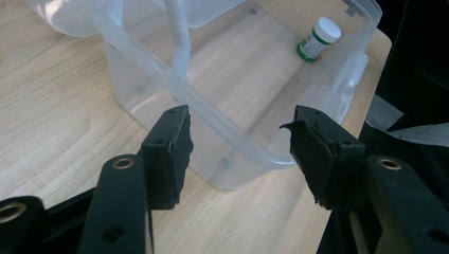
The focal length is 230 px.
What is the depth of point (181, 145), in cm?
8.9
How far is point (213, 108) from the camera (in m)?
0.144
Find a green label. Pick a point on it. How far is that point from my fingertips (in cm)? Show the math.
Where the fingertips would meet: at (244, 142), depth: about 11.4 cm
Green label: at (319, 39), depth: about 33.9 cm
Ahead = object depth - fingertip depth = 33.9 - 11.4 = 22.5 cm
Right of the fingertips: about 13.1 cm
Down from the fingertips: about -13.7 cm
Straight-line distance = sqrt(ahead^2 + right^2 + down^2) = sqrt(22.5^2 + 13.1^2 + (-13.7)^2) = 29.4 cm
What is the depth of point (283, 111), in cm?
30.6
